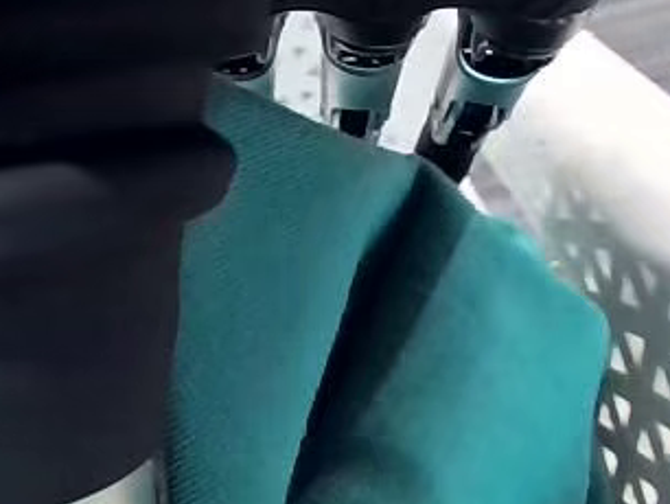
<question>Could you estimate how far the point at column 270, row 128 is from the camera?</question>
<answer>It's roughly 9.9 cm from the lens.</answer>
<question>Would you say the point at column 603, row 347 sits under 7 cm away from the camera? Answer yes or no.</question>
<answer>No</answer>
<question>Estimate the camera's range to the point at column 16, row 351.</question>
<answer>Roughly 4.7 cm from the viewpoint.</answer>
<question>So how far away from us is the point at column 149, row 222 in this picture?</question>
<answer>Close to 4.9 cm.</answer>
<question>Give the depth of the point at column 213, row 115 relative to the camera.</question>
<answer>Roughly 9.2 cm from the viewpoint.</answer>
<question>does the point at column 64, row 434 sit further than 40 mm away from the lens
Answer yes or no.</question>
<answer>Yes</answer>
